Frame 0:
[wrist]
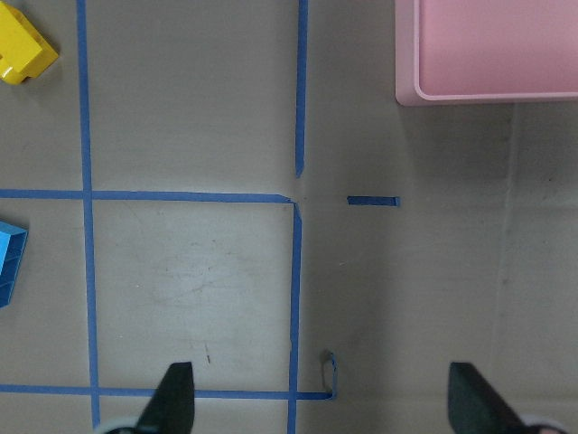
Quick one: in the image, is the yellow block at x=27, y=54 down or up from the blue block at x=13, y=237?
up
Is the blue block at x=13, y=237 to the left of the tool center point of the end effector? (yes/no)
yes
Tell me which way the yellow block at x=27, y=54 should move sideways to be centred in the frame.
right
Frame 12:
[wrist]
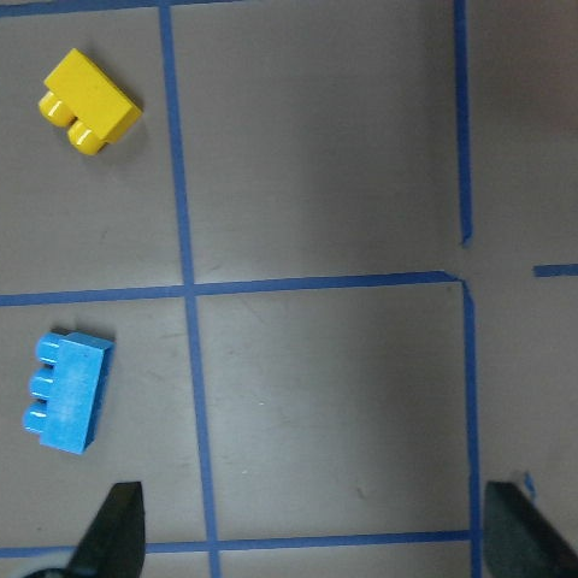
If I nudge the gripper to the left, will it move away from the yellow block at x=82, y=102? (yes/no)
no
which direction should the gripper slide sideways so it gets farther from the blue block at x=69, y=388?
right
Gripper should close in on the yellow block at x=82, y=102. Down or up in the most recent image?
up
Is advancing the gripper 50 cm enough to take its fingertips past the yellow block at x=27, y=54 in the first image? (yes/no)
yes
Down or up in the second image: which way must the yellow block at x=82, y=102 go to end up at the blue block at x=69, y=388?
down
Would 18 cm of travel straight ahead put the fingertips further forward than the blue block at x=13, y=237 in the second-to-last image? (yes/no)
no
